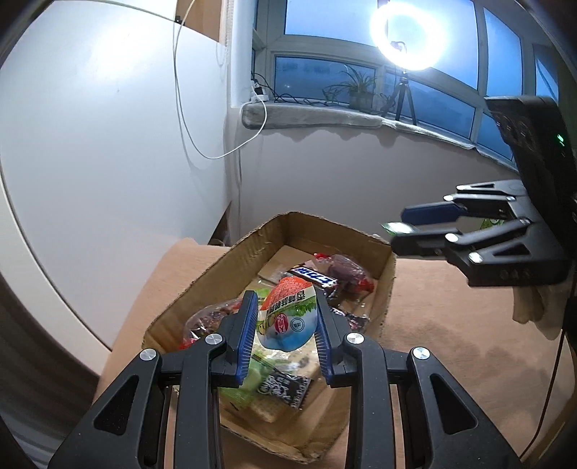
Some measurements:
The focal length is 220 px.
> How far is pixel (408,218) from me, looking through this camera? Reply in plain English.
The camera's distance to pixel (408,218) comes out to 17.7 centimetres.
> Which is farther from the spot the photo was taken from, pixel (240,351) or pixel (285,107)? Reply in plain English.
Of pixel (240,351) and pixel (285,107), the more distant from the viewpoint is pixel (285,107).
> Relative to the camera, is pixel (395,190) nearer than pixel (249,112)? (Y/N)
N
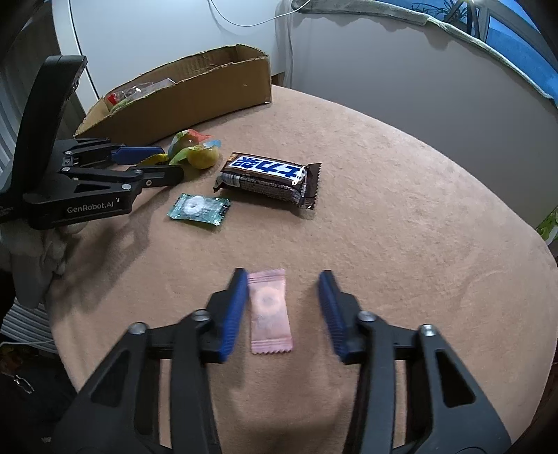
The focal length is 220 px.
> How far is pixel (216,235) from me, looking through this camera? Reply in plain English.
The camera's distance to pixel (216,235) comes out to 14.4 centimetres.
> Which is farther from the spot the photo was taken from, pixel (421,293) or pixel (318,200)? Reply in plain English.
Of pixel (421,293) and pixel (318,200), the more distant from the viewpoint is pixel (318,200).
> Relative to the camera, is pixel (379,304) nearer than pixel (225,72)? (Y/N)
Y
